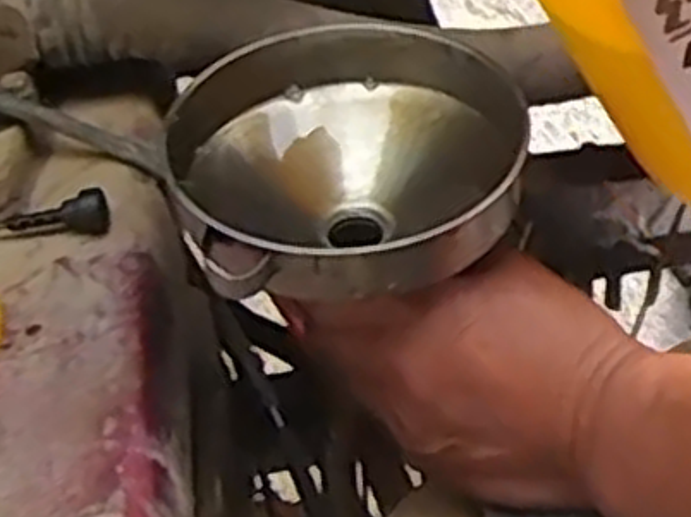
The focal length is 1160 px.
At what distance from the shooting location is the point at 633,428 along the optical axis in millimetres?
406

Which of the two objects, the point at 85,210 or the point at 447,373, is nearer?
the point at 447,373

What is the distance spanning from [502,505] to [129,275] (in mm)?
177

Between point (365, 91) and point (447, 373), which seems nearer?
point (447, 373)

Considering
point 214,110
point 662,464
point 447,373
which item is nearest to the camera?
point 662,464

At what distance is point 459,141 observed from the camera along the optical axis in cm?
47.0

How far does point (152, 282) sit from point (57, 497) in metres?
0.112

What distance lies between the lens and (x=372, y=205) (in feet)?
1.561

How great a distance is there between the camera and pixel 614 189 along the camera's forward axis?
2.172 feet

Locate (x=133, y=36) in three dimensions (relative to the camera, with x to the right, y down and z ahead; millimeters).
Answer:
(-98, -103, 539)

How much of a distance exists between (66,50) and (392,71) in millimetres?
155

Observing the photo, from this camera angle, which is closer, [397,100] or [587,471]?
[587,471]

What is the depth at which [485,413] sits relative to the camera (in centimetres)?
43.5

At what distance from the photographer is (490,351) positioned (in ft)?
1.425

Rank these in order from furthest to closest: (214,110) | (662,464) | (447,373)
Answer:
1. (214,110)
2. (447,373)
3. (662,464)

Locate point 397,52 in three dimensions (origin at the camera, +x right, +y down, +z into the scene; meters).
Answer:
(0.022, -0.088, 0.491)

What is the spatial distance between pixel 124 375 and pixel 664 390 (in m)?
0.197

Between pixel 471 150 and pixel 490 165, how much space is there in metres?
0.011

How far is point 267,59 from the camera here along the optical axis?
0.484 meters

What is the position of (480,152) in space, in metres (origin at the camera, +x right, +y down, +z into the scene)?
(0.054, -0.043, 0.464)

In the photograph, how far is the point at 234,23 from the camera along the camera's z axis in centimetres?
55.1

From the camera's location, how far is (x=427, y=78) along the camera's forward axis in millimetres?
487

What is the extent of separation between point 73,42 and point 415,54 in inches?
6.34
